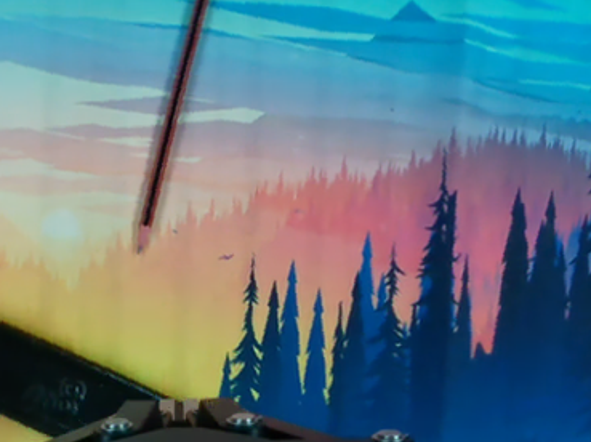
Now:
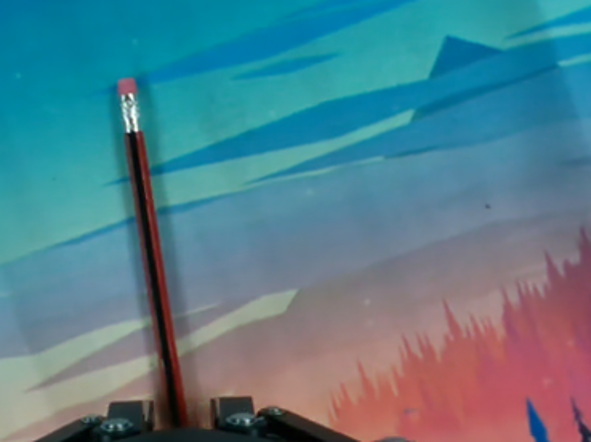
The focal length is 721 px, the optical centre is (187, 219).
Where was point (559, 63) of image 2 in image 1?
[465, 40]
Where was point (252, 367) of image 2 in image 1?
[217, 148]
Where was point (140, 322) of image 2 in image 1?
[162, 93]
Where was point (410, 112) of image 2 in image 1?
[372, 35]
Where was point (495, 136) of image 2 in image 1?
[412, 70]
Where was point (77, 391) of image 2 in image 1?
[106, 118]
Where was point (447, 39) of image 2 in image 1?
[410, 2]
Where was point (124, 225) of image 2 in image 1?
[177, 28]
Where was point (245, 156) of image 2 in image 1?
[267, 18]
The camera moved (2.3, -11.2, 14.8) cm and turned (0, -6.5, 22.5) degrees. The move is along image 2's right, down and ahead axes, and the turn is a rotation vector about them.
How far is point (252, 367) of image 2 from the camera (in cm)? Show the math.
Same point in image 1: (217, 148)
Lens distortion: small
Without the rotation = (217, 148) rotated by (0, 6.5, -22.5) degrees = (268, 125)
Disparity in y = 125 - 367 = -242 px
Pixels from centre = 125 - 219 = -94 px
Depth = (focal length * move down - pixels from centre * move ahead) / disparity = (721 * (-11.2) - (-94) * 14.8) / (-242) = (-8075.2 - (-1391.2)) / (-242) = -6684 / (-242) = 27.6 cm
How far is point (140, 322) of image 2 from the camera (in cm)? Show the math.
Same point in image 1: (162, 93)
Lens distortion: small
Without the rotation = (162, 93) rotated by (0, 6.5, -22.5) degrees = (195, 96)
Disparity in y = 96 - 322 = -226 px
Pixels from centre = 96 - 219 = -123 px
Depth = (focal length * move down - pixels from centre * move ahead) / disparity = (721 * (-11.2) - (-123) * 14.8) / (-226) = (-8075.2 - (-1820.4)) / (-226) = -6254.8 / (-226) = 27.7 cm
